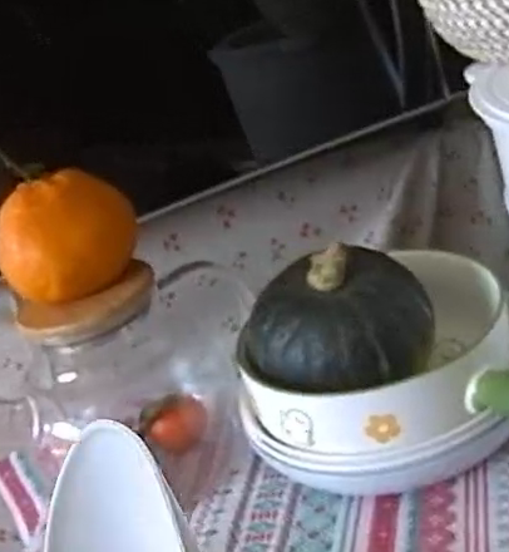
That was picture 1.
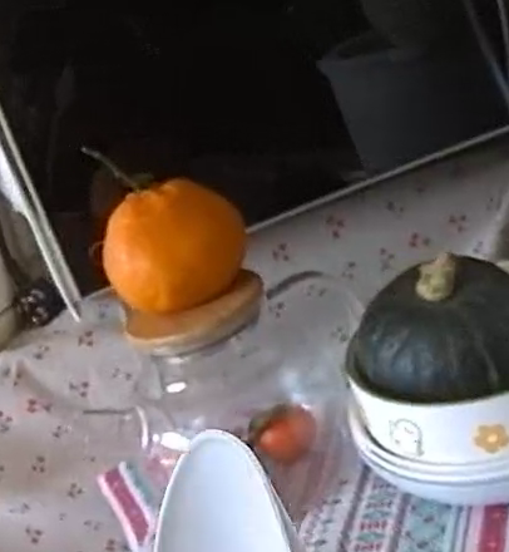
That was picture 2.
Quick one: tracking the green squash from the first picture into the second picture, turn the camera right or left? Right
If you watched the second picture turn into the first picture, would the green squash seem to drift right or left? Left
